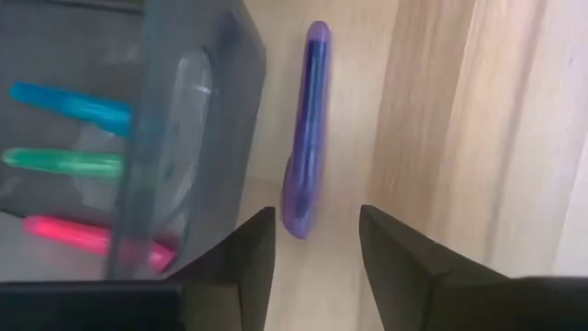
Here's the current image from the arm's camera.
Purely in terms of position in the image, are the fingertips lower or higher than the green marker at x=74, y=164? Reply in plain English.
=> In the image, the fingertips appear lower than the green marker at x=74, y=164.
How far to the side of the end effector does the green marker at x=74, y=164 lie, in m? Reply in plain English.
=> The side offset from the fingertips to the green marker at x=74, y=164 works out to 0.114 m to the left.
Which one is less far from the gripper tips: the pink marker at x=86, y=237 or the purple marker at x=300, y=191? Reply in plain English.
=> Looking at the pink marker at x=86, y=237 and the purple marker at x=300, y=191, the one closer to the robot's fingers is the purple marker.
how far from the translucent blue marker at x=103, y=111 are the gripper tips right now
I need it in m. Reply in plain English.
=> From the end effector fingertips to the translucent blue marker at x=103, y=111 it is 0.107 m.
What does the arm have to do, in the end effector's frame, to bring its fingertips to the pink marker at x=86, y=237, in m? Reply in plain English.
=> The hand-frame displacement from the fingertips to the pink marker at x=86, y=237 is 0.110 m to the left, 0.026 m down and 0.026 m forward.
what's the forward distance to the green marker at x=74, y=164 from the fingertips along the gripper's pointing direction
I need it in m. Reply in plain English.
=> In the gripper's forward direction, the gap from the tips to the green marker at x=74, y=164 measures 0.036 m.
